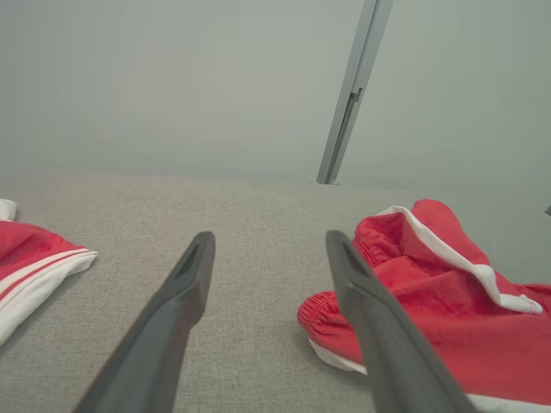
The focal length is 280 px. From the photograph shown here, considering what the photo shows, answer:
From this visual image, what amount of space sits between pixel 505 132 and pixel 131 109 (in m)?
1.054

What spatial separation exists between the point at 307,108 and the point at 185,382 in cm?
64.7

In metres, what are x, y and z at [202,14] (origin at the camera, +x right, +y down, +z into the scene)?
(-0.145, -0.385, 0.550)

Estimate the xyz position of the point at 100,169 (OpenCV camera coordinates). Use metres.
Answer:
(-0.422, -0.088, 0.674)

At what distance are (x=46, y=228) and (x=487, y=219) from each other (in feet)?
2.103

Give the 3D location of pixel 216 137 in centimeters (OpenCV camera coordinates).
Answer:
(-14.5, -16.9, 69.3)

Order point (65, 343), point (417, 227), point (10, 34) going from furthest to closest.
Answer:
point (10, 34)
point (417, 227)
point (65, 343)

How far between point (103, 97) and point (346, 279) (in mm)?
692

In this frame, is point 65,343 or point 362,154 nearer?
point 65,343

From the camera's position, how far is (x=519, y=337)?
9.35 inches

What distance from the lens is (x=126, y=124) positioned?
2.072 ft

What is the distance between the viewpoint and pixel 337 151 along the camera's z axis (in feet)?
2.604

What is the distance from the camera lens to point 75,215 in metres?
0.308

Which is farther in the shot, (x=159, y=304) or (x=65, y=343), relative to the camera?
(x=65, y=343)

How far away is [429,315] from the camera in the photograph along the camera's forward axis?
22.6cm

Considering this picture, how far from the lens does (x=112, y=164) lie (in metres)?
0.676

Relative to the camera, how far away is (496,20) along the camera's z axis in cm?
66.3

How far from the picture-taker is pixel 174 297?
2.94 inches

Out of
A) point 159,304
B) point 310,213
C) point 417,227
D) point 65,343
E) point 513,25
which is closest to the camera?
point 159,304

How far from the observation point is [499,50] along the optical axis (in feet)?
2.315

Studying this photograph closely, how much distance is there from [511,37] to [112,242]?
0.996m

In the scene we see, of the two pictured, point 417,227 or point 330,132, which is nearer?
point 417,227

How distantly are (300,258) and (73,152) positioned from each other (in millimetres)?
626
